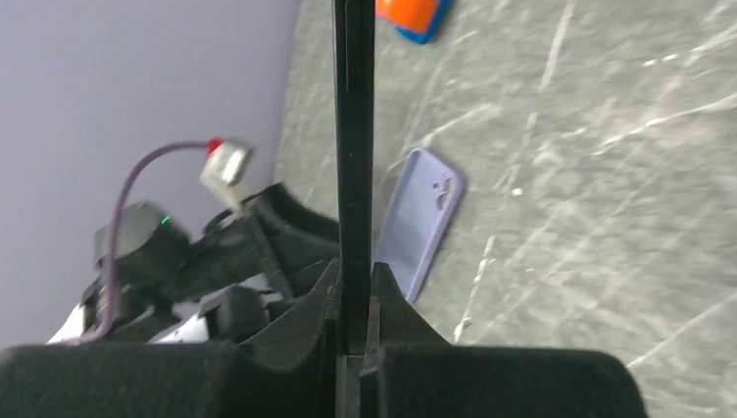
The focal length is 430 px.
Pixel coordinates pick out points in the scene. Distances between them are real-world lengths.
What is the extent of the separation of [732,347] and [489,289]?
165 millimetres

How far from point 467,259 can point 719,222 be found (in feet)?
0.617

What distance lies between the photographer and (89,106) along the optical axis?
636 millimetres

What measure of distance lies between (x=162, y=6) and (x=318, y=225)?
428mm

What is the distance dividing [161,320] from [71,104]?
0.399 meters

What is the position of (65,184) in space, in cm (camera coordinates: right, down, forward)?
(-46.7, -3.7, 66.0)

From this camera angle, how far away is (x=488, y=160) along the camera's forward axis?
0.355 m

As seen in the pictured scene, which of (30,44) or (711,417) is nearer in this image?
(711,417)

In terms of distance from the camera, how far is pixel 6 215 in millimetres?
638

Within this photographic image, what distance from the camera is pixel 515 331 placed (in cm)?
33.2

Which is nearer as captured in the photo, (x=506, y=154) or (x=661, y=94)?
(x=661, y=94)

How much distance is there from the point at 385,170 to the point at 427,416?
1.501ft

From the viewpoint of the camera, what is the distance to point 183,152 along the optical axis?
2.396ft

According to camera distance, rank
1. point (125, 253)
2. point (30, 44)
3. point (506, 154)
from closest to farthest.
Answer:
point (506, 154) < point (125, 253) < point (30, 44)

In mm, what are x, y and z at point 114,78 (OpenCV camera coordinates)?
(-377, -194, 637)

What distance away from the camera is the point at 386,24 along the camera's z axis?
0.482 meters

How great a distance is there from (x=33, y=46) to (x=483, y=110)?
60.4cm

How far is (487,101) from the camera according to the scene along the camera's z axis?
1.172ft

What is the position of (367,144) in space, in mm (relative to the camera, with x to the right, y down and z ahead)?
(0, -14, 95)

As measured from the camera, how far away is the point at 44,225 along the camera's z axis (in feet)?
2.188

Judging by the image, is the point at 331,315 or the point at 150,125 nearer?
the point at 331,315

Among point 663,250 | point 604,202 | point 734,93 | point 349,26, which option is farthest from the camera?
point 604,202

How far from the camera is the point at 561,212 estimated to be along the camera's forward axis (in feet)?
0.980
